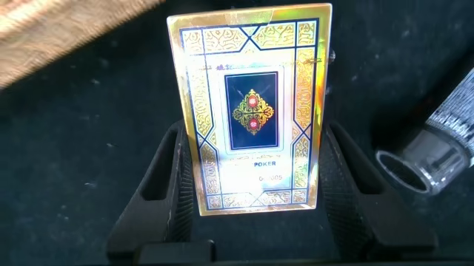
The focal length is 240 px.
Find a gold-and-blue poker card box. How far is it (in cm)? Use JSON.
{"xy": [250, 52], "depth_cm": 8.3}
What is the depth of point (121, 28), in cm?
17.1
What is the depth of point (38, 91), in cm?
18.5
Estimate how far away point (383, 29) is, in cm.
16.8
